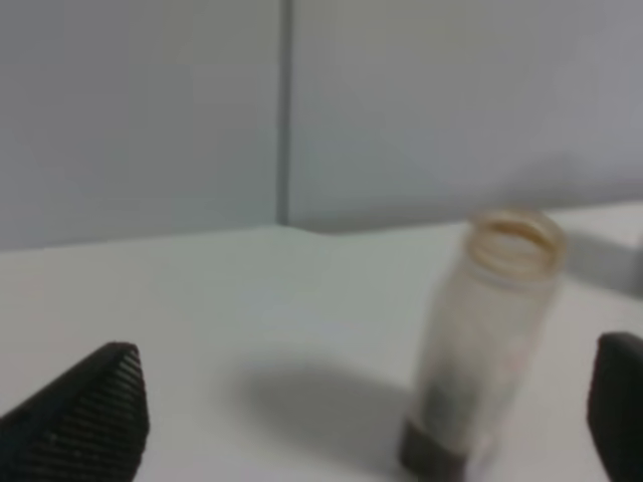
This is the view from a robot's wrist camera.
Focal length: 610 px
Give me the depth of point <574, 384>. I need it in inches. Point <574, 384> appears at a camera distance of 15.3 inches.
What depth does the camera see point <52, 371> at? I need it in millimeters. Point <52, 371> lies at roughly 359 millimeters from the camera.
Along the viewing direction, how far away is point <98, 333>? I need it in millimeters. The range from the camera to point <98, 333> is 389 millimeters.
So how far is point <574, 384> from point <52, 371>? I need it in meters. The real-world distance between point <574, 384> and point <52, 371> is approximately 0.317 meters.
